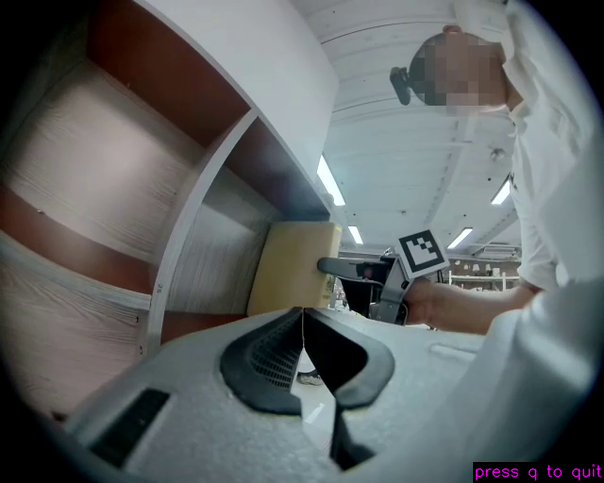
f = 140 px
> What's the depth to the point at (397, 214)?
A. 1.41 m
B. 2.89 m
B.
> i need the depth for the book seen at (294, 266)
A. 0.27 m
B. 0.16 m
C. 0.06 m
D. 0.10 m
A.
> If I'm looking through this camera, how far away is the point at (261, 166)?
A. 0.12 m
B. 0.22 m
B.
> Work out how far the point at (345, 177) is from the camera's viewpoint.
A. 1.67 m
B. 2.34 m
B.
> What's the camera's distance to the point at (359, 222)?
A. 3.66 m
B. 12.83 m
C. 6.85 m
A.
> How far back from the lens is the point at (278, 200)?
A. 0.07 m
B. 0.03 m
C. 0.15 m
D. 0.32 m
D.
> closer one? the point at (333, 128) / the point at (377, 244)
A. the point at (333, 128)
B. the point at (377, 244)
A.
